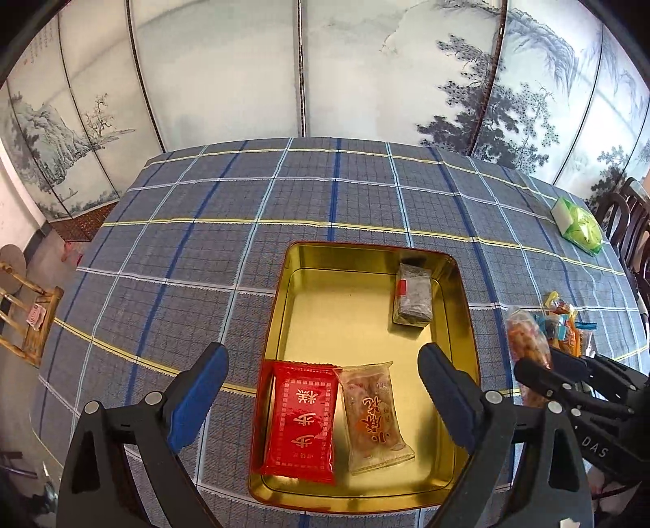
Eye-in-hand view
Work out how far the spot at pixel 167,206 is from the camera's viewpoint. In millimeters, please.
361
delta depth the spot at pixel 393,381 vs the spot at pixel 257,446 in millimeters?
63
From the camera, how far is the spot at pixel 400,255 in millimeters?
247
